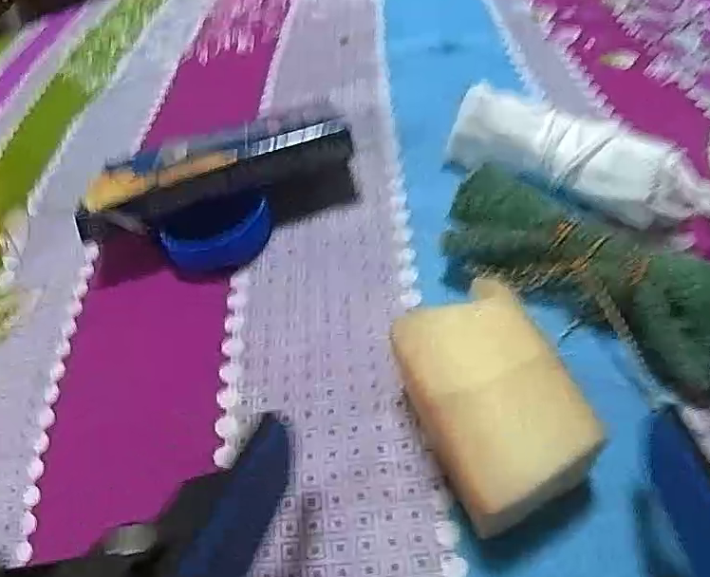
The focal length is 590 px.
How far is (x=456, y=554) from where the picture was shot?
124mm

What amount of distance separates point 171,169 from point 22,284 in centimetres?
8.5

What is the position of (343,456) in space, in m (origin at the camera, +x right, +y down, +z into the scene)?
(-0.004, 0.043, 0.146)

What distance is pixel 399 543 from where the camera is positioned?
12.8cm

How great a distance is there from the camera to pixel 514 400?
111 mm

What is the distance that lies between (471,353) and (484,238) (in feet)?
0.183

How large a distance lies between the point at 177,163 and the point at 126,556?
6.20 inches

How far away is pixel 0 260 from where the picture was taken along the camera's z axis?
0.229 metres

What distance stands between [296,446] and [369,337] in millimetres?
39

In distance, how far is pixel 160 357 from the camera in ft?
0.584

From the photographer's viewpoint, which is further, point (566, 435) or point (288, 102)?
point (288, 102)

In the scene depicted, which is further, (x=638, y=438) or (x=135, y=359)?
(x=135, y=359)

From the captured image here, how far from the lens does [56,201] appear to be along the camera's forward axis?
249 mm

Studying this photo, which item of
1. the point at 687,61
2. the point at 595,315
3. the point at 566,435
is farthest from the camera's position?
the point at 687,61

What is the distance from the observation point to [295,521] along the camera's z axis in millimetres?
137

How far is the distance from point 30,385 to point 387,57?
0.733 feet

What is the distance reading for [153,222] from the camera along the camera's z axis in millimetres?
196

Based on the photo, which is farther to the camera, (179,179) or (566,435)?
(179,179)

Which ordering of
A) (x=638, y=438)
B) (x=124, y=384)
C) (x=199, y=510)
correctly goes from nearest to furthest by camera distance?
(x=199, y=510)
(x=638, y=438)
(x=124, y=384)

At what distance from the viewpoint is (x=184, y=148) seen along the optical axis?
215 mm

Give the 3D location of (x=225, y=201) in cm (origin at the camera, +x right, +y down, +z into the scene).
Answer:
(-4.6, -3.0, 20.1)

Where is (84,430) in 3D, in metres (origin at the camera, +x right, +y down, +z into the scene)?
(-0.086, 0.043, 0.165)

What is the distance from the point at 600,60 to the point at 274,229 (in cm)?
18.0
